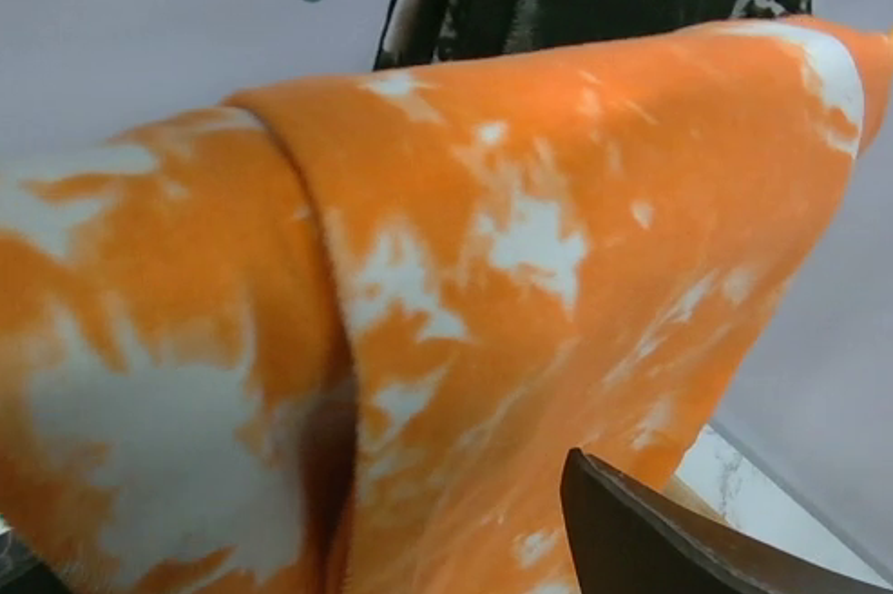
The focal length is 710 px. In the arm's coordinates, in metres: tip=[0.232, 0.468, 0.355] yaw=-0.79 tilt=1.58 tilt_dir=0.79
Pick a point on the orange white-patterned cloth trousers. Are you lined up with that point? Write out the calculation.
Orange white-patterned cloth trousers: at (399, 352)
Where the gripper would land if lowered straight down: (368, 470)
Gap right in the image ~ -0.011 m (measured parallel to the ground, though from here the point appears right of the landing spot)
Gap up in the image ~ -0.018 m (measured parallel to the ground, though from here the point appears above the landing spot)
Image right, in the arm's axes = (cos(yaw), sin(yaw)) = (cos(-0.79), sin(-0.79)) = (0.704, -0.710)
Image up, in the arm's axes = (-sin(yaw), cos(yaw)) = (0.710, 0.704)
Move = gap right * image right + gap up * image up = -0.011 * (0.704, -0.710) + (-0.018) * (0.710, 0.704) = (-0.021, -0.005) m
Target = tip + move = (0.232, 0.468) + (-0.021, -0.005) = (0.211, 0.463) m
Distance to move = sqrt((-0.021)**2 + (-0.005)**2) = 0.022 m
Lined up (within 0.02 m)? 0.022 >= 0.02, so no
